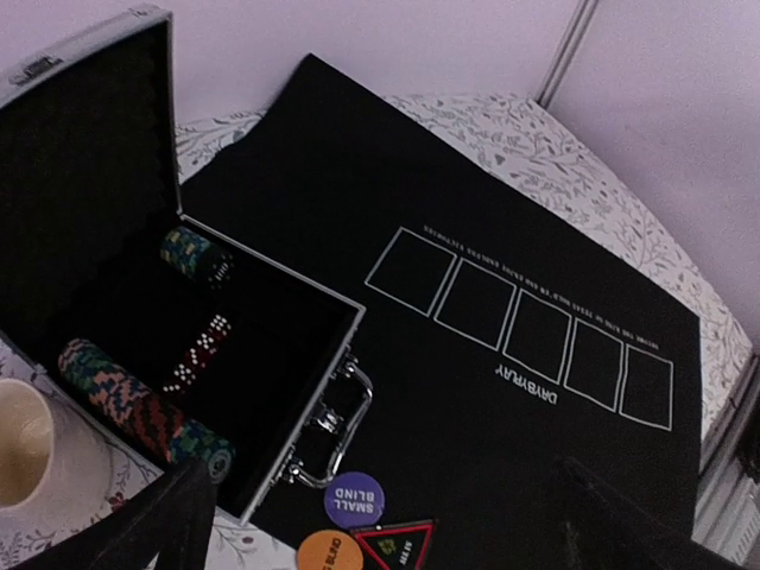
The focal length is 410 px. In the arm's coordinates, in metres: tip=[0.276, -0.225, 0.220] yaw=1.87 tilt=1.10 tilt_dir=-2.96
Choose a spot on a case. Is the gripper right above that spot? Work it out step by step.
Case: pixel (90, 196)
Where the gripper would land: (311, 519)
Gap right in the image ≈ -0.193 m
Gap up in the image ≈ 0.177 m
Image right, in the arm's axes = (cos(yaw), sin(yaw)) = (cos(1.87), sin(1.87)) = (-0.295, 0.956)
Image up, in the arm's axes = (-sin(yaw), cos(yaw)) = (-0.956, -0.295)
Move = gap right · image right + gap up · image up = -0.193 · (-0.295, 0.956) + 0.177 · (-0.956, -0.295) = (-0.112, -0.237) m
New position = tip + move = (0.276, -0.225) + (-0.112, -0.237) = (0.164, -0.462) m
Distance to move = √((-0.112)² + (-0.237)²) = 0.262 m
Lined up (within 0.02 m)? 0.262 ≥ 0.02, so no
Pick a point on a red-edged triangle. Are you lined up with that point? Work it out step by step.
Red-edged triangle: pixel (399, 546)
Where the gripper would land: (311, 519)
Gap right in the image ≈ 0.066 m
Gap up in the image ≈ -0.020 m
Image right, in the arm's axes = (cos(yaw), sin(yaw)) = (cos(1.87), sin(1.87)) = (-0.295, 0.956)
Image up, in the arm's axes = (-sin(yaw), cos(yaw)) = (-0.956, -0.295)
Move = gap right · image right + gap up · image up = 0.066 · (-0.295, 0.956) + (-0.020) · (-0.956, -0.295) = (0.000, 0.069) m
New position = tip + move = (0.276, -0.225) + (0.000, 0.069) = (0.276, -0.156) m
Distance to move = √(0.000² + 0.069²) = 0.069 m
Lined up (within 0.02 m)? 0.069 ≥ 0.02, so no
